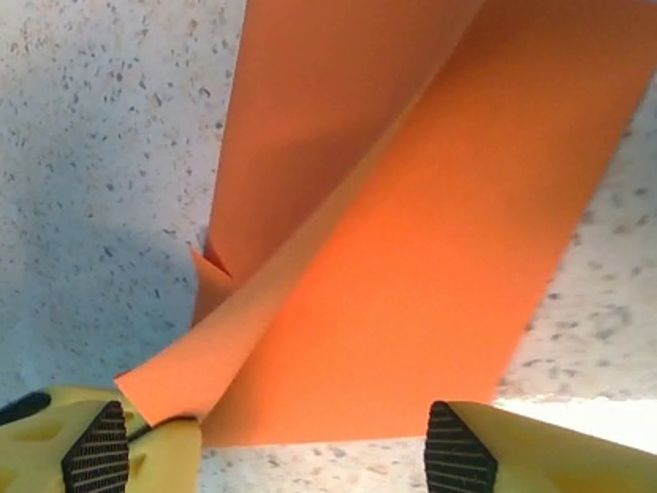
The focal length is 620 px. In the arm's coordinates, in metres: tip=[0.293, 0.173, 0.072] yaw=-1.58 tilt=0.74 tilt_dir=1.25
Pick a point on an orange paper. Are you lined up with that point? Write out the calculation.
Orange paper: at (434, 100)
Spot straight below the gripper: (460, 301)
Offset right in the image ≈ -0.006 m
Offset up in the image ≈ 0.044 m
Image right, in the arm's axes = (cos(yaw), sin(yaw)) = (cos(-1.58), sin(-1.58)) = (-0.009, -1.000)
Image up, in the arm's axes = (-sin(yaw), cos(yaw)) = (1.000, -0.009)
Move = offset right × image right + offset up × image up = -0.006 × (-0.009, -1.000) + 0.044 × (1.000, -0.009) = (0.044, 0.006) m
Target = tip + move = (0.293, 0.173) + (0.044, 0.006) = (0.337, 0.179) m
Distance to move = √(0.044² + 0.006²) = 0.044 m
Lined up (within 0.02 m)? 0.044 ≥ 0.02, so no
